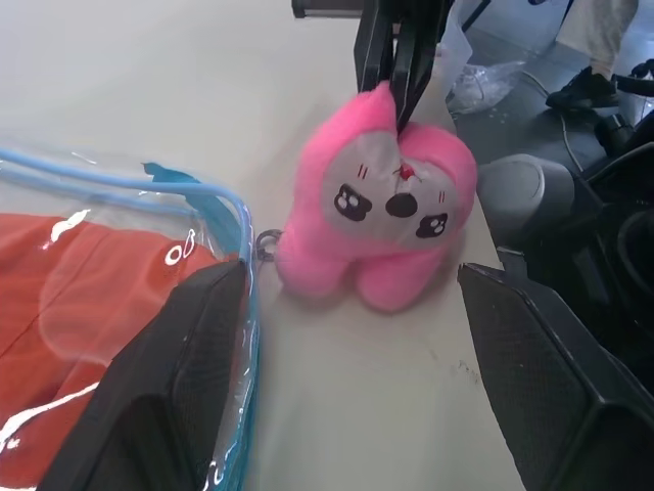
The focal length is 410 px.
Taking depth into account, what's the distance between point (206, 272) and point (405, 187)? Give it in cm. It's about 8.8 centimetres.
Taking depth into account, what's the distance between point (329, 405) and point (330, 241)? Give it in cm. It's about 6.5 centimetres.
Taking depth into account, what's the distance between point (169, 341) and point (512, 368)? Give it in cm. It's about 6.1 centimetres.
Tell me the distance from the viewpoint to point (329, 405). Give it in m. Its depth is about 0.157 metres.
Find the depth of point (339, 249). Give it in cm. About 16.9 centimetres.
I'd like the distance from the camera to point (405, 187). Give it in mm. Depth: 151 millimetres.
